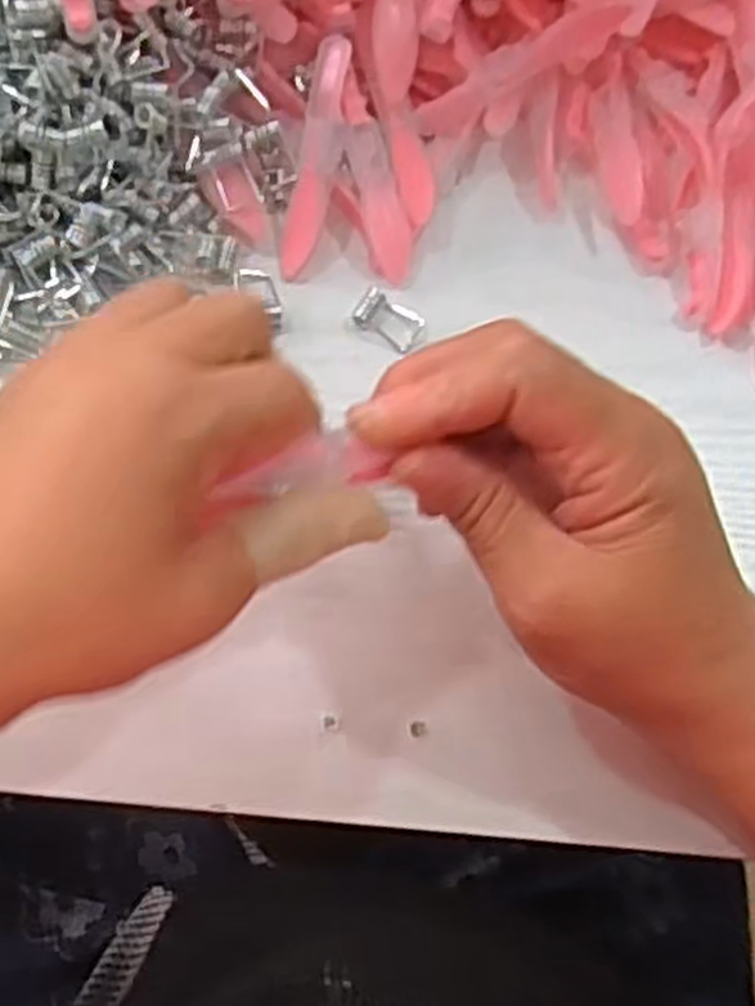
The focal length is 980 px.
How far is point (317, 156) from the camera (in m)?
0.343
